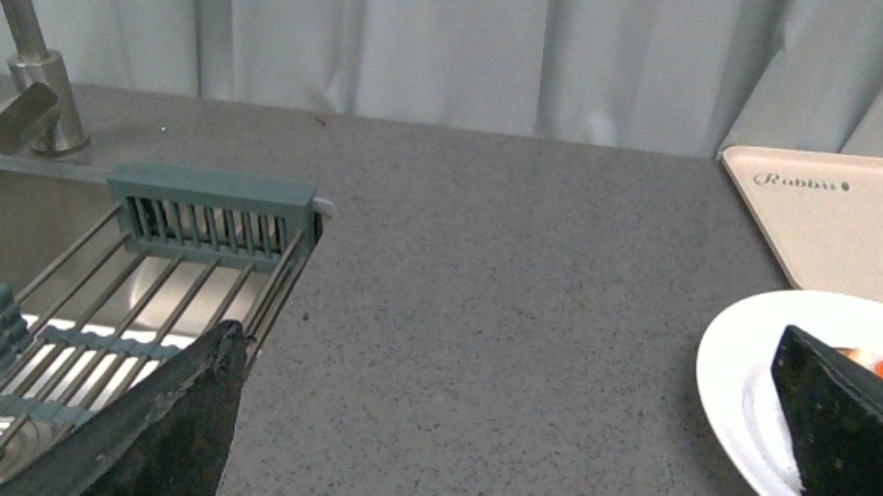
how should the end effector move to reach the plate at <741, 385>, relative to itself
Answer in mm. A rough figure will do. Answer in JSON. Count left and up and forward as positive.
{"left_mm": -176, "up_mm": -218, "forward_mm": 215}
